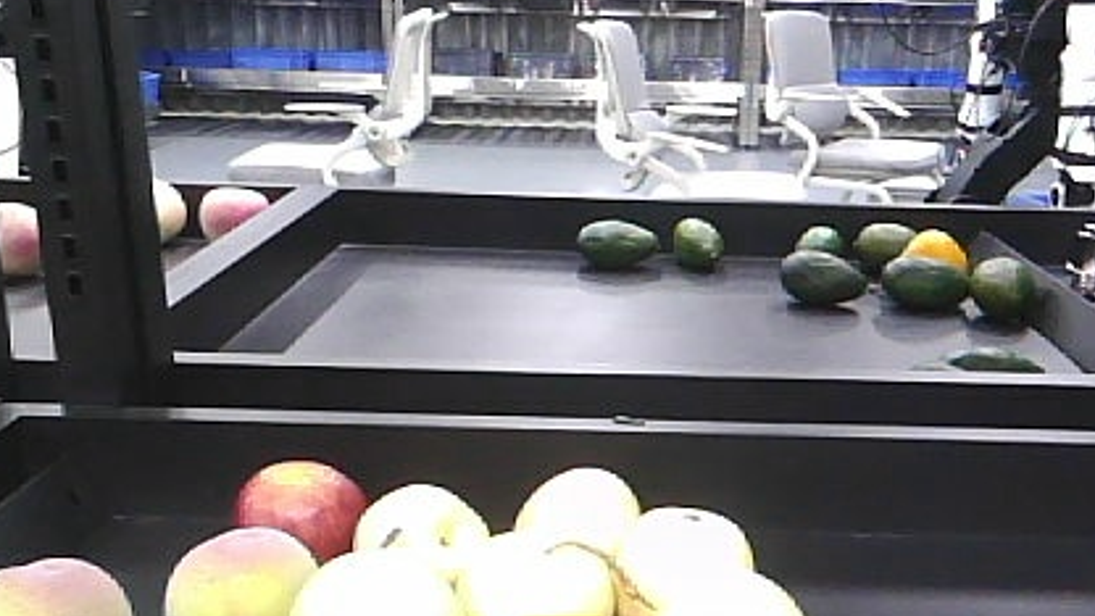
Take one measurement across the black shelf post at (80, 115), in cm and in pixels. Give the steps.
Actual span ≈ 7.6 cm
Opposite edges: (25, 122), (140, 109)
Apparent span = √((140 − 25)² + (122 − 109)²) = 116 px
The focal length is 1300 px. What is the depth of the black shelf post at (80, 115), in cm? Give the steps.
Distance = focal length × actual span ÷ apparent span = 1300 × 7.6 ÷ 116 = 85.2 cm
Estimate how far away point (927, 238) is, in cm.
146.9
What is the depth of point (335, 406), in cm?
95.6
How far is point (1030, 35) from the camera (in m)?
2.342
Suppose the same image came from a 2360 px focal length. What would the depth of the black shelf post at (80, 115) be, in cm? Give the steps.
Distance = focal length × actual span ÷ apparent span = 2360 × 7.6 ÷ 116 = 154.6 cm
